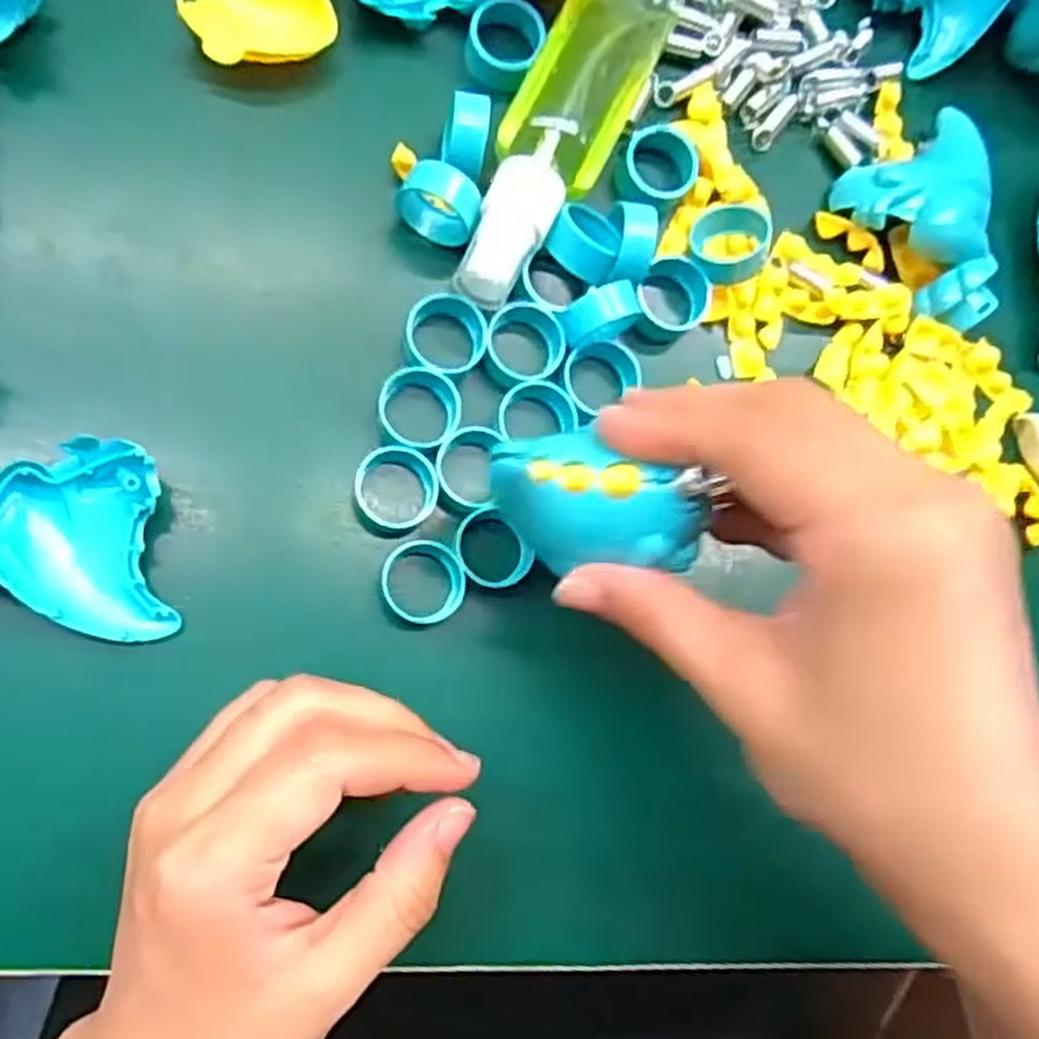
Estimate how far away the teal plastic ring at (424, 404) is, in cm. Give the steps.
Endpoints: (419, 367), (419, 451)
Real size ≈ 2.7 cm
Size in the image = 451 − 367 = 84 px
Focal length ≈ 870 px
Depth = focal length × real size ÷ size in the image = 870 × 2.7 ÷ 84 = 28.0 cm
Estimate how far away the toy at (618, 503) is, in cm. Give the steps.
Endpoints: (493, 505), (719, 496)
Real size ≈ 5.7 cm
Size in the image = √((719 − 493)² + (505 − 496)²) = 226 px
Depth = focal length × real size ÷ size in the image = 870 × 5.7 ÷ 226 = 21.9 cm
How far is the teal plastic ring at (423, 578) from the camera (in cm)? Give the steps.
Endpoints: (422, 539), (422, 628)
Real size ≈ 2.8 cm
Size in the image = 628 − 539 = 89 px
Depth = focal length × real size ÷ size in the image = 870 × 2.8 ÷ 89 = 27.4 cm
